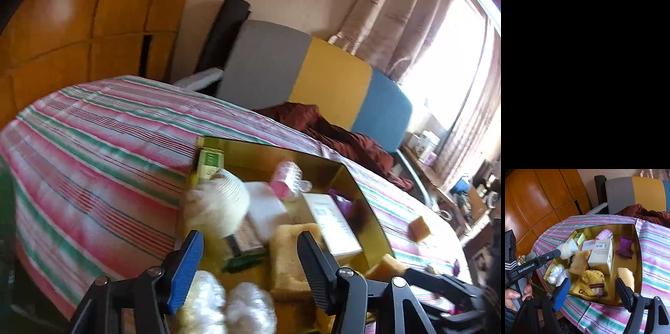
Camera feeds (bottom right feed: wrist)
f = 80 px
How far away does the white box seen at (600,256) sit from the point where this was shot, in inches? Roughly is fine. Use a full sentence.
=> The camera is separated from the white box seen at (600,256) by 8in.
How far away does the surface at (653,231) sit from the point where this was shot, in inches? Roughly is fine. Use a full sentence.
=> The camera is separated from the surface at (653,231) by 10in.
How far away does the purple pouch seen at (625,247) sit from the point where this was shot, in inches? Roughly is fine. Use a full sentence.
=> The camera is separated from the purple pouch seen at (625,247) by 9in.
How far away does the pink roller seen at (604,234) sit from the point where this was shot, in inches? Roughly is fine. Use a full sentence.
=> The camera is separated from the pink roller seen at (604,234) by 12in.
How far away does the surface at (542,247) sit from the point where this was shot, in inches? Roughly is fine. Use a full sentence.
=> The camera is separated from the surface at (542,247) by 22in.
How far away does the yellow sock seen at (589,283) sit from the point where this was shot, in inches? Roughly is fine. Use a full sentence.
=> The camera is separated from the yellow sock seen at (589,283) by 6in.
